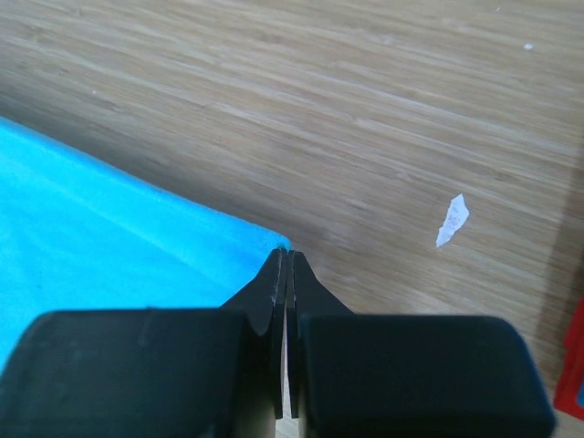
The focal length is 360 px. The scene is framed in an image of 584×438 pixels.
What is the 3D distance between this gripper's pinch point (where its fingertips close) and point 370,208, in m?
0.067

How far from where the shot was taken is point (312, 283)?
0.345ft

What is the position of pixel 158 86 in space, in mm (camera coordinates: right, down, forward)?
(-88, -86, 231)

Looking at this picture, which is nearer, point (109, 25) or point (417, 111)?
point (417, 111)

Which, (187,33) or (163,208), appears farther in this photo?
(187,33)

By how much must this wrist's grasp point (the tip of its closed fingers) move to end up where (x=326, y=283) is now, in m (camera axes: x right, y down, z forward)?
(0.020, 0.017, 0.043)

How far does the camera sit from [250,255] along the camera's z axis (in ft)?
0.618

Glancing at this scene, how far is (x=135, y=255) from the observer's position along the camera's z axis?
8.43 inches

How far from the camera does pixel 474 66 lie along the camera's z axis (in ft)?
0.630

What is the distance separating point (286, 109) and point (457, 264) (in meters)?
0.127

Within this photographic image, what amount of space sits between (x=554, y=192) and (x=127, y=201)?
0.231 meters

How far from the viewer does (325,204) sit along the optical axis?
198 millimetres

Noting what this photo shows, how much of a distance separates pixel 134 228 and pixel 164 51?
0.389ft

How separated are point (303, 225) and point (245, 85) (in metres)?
0.095

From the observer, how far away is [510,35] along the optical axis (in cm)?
19.0

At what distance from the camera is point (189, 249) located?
20.4cm

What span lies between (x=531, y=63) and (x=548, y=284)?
0.376 ft

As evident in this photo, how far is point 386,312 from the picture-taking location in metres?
0.184

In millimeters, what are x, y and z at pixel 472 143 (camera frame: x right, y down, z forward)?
(94, -39, 187)

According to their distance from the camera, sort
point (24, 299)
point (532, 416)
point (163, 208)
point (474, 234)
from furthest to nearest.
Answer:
point (24, 299)
point (163, 208)
point (474, 234)
point (532, 416)

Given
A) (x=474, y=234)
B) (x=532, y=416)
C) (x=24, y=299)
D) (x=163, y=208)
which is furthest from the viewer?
(x=24, y=299)

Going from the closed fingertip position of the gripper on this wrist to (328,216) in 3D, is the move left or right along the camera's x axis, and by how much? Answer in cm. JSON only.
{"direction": "right", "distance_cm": 2.2}

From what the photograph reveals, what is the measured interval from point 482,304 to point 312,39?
0.175 m

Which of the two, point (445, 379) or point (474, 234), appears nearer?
point (445, 379)

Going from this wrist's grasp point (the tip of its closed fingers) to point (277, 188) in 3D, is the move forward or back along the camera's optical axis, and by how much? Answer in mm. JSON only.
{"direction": "forward", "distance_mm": 56}

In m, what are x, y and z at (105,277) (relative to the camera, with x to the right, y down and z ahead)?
(-0.115, 0.036, 0.217)

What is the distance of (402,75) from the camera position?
199 millimetres
